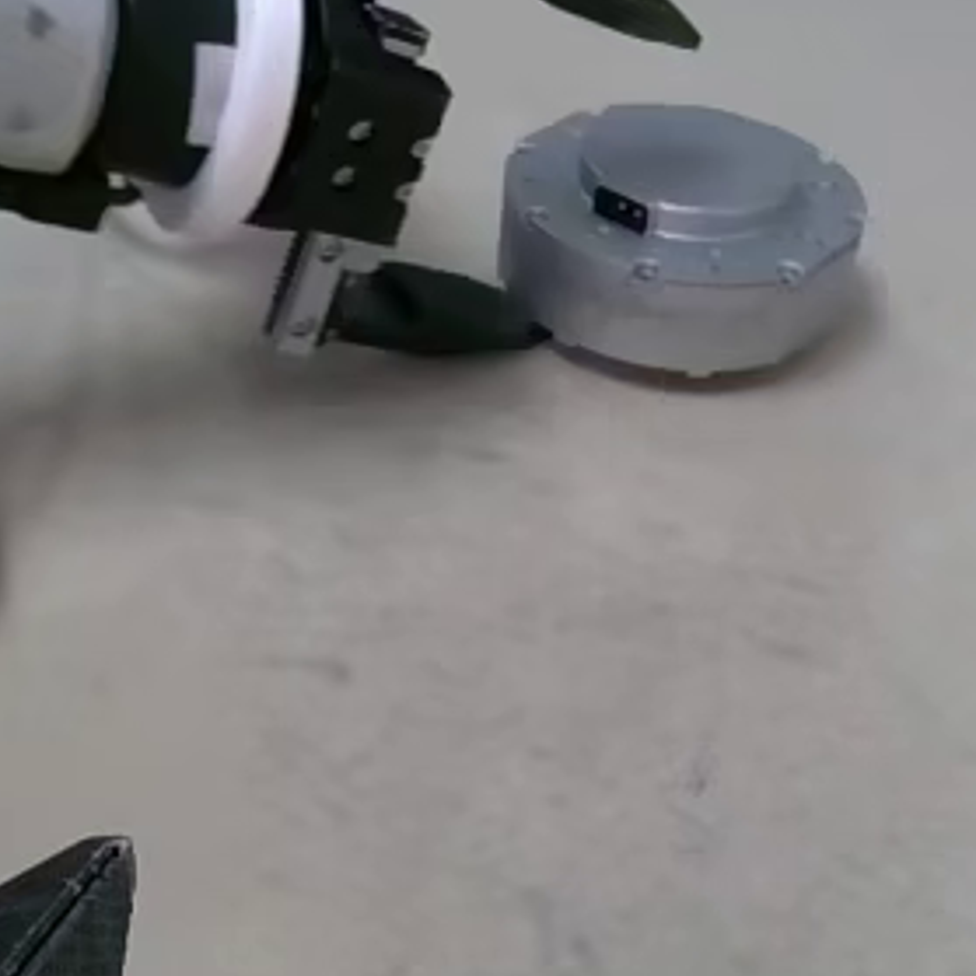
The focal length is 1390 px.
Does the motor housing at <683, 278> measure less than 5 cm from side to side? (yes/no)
no
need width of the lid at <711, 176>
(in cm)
8.9
